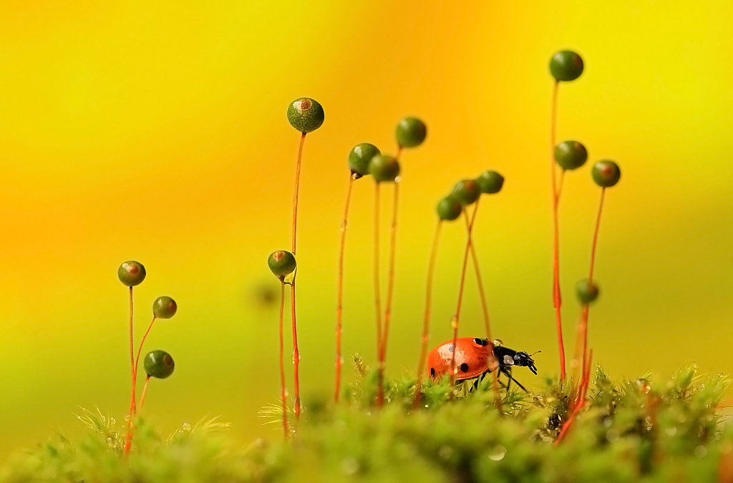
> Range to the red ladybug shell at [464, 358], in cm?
9.9
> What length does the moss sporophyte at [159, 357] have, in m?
0.015
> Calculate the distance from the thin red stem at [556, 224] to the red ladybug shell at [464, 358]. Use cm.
1.5
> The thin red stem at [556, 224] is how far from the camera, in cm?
9.1
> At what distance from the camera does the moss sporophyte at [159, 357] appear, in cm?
9.1
